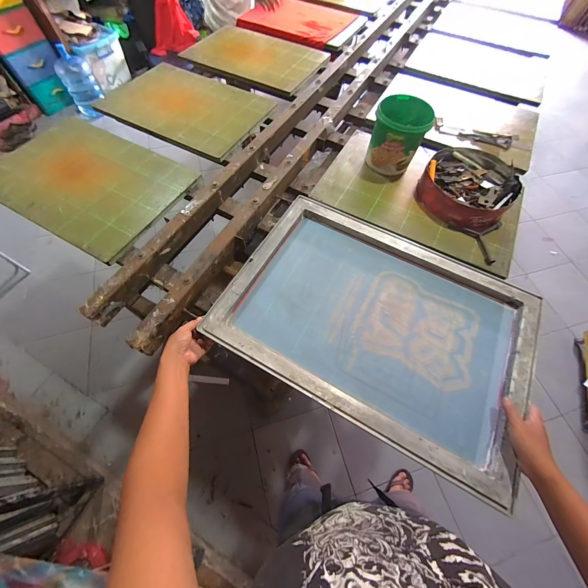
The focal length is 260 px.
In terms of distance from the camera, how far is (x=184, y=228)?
69.5 centimetres

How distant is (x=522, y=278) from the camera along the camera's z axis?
171.1 cm

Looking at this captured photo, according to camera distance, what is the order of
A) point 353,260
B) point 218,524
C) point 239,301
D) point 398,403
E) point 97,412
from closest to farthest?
point 398,403 < point 239,301 < point 353,260 < point 218,524 < point 97,412

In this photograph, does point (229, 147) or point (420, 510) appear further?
point (229, 147)

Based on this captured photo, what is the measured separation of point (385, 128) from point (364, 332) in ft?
1.937

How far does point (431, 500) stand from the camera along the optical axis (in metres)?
1.212

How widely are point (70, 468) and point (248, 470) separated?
0.772 metres

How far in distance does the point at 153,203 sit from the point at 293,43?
111.4cm

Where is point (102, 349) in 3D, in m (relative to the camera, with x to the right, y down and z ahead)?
(-1.074, 0.313, 1.457)

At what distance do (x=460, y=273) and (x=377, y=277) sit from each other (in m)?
0.205

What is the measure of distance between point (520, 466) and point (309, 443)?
99.0 centimetres

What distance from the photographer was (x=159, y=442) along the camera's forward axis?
1.253 ft

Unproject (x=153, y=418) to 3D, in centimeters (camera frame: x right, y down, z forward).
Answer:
(-22.1, 19.7, 40.9)

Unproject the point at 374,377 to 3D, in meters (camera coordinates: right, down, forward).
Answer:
(0.173, 0.179, 0.557)

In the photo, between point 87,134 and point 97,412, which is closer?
point 87,134

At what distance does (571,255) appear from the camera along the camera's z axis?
1.784 m

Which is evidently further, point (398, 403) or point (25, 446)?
point (25, 446)

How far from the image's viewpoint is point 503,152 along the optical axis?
0.947 metres

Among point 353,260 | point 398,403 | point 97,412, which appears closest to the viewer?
point 398,403

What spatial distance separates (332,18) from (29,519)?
2537 millimetres

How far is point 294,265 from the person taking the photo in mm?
668

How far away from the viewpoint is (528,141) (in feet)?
3.116

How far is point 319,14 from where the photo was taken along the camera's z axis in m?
1.347
